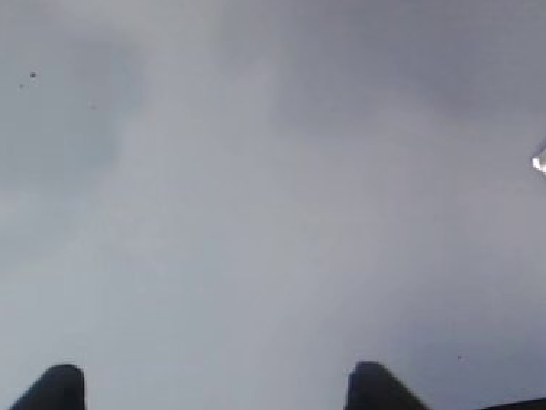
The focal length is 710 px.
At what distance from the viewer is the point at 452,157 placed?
9.58 inches

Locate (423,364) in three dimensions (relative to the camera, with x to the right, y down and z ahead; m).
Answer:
(0.053, 0.056, 0.258)

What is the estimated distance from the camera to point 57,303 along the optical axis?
8.77 inches

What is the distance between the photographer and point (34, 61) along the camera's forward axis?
0.207m

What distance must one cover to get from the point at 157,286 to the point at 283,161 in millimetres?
57

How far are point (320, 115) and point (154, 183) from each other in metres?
0.057

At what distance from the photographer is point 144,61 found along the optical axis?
8.45 inches

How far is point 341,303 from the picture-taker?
0.804 feet

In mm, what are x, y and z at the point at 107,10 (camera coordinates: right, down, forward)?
(-49, -57, 209)

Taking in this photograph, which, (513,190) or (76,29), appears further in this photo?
(513,190)

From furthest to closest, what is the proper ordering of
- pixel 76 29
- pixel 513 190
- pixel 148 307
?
pixel 513 190 > pixel 148 307 > pixel 76 29

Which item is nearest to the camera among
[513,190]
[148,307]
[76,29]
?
[76,29]

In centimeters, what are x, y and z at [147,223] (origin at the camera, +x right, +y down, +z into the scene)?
(-4.0, 0.6, 22.4)

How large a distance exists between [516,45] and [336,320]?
106 mm

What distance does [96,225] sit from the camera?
0.221 metres

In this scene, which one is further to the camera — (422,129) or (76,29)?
(422,129)

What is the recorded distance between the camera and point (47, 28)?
207 millimetres

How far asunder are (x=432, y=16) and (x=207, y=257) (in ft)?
0.340

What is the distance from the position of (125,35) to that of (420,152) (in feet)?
0.335

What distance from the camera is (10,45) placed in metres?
0.205

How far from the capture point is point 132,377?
234mm

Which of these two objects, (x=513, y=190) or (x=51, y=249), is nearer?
(x=51, y=249)

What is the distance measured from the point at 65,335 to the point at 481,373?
0.148m
